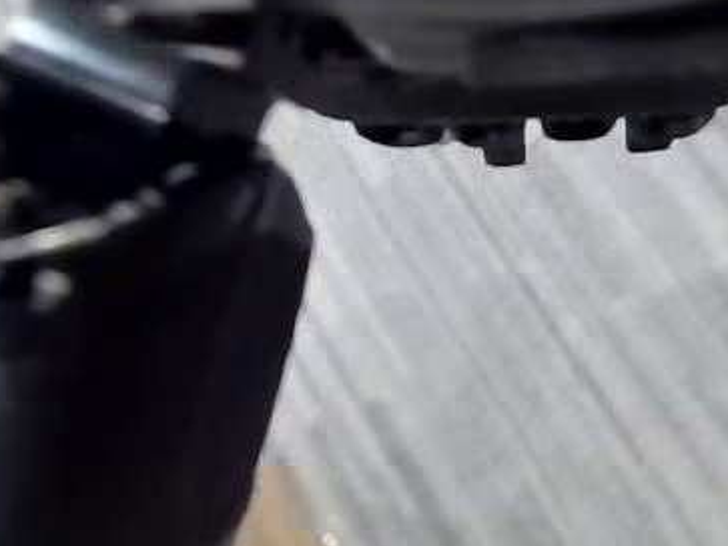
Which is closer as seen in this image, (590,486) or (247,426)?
(247,426)

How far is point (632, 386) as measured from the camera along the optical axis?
61.3 centimetres

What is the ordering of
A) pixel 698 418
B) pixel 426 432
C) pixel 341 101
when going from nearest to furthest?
pixel 341 101 → pixel 698 418 → pixel 426 432

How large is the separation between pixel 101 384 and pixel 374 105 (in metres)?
0.04

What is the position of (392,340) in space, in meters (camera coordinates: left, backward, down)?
(-0.038, -0.795, 0.089)

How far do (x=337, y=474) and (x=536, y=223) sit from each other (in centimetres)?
46.5

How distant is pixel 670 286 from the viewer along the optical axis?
57.9cm

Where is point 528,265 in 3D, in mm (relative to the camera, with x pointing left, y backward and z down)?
(-187, -669, -6)

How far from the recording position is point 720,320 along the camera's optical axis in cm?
55.4

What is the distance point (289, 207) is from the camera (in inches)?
2.50

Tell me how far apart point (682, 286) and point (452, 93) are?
0.60 m

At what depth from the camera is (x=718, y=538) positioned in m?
0.58

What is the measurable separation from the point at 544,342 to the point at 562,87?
2.112 ft

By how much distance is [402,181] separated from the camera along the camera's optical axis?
29.78 inches

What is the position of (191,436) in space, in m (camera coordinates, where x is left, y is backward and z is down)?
(0.015, -0.060, 0.015)

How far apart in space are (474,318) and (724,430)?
29.4cm

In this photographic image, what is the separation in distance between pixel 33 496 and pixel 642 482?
0.69m

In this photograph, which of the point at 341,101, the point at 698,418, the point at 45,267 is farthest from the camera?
the point at 698,418

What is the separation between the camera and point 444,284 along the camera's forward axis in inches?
29.03

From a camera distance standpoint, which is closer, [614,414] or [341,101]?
[341,101]

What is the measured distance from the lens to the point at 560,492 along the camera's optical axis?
0.68 meters

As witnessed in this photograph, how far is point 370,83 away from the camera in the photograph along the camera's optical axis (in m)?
0.06

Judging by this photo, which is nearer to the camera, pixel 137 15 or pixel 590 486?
pixel 137 15
